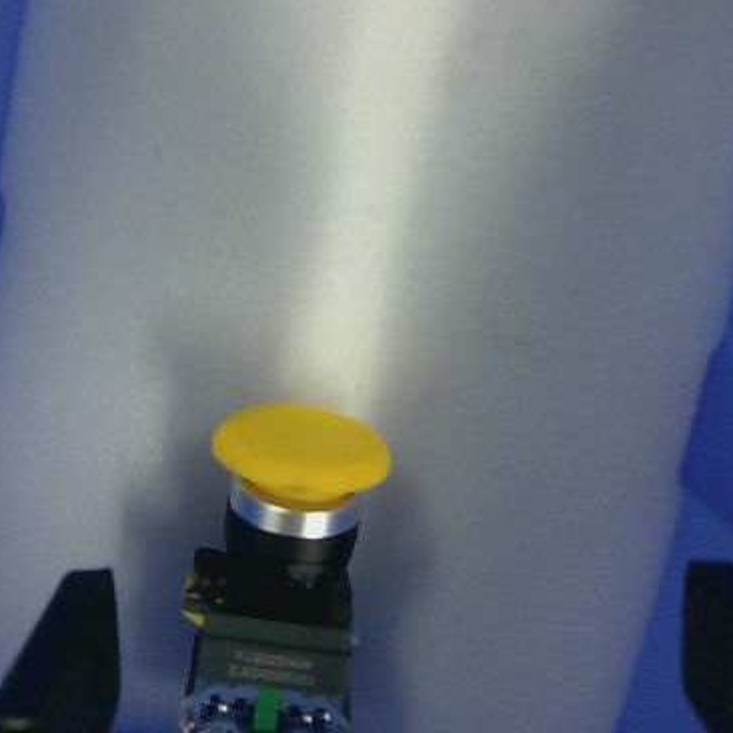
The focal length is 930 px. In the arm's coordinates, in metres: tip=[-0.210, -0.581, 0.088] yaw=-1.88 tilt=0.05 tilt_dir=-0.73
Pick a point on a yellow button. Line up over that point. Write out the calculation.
Yellow button: at (307, 457)
Spot straight below the gripper: (377, 507)
Offset right in the picture ≈ -0.014 m
Offset up in the picture ≈ 0.012 m
Picture right, in the arm's axes = (cos(yaw), sin(yaw)) = (cos(-1.88), sin(-1.88)) = (-0.304, -0.953)
Picture up, in the arm's axes = (-sin(yaw), cos(yaw)) = (0.953, -0.304)
Move = offset right * picture right + offset up * picture up = -0.014 * (-0.304, -0.953) + 0.012 * (0.953, -0.304) = (0.016, 0.010) m
Goal = tip + move = (-0.210, -0.581) + (0.016, 0.010) = (-0.194, -0.571) m
Distance to move = sqrt(0.016^2 + 0.010^2) = 0.019 m
Lined up before the move (within 0.02 m)? 0.019 < 0.02, so yes
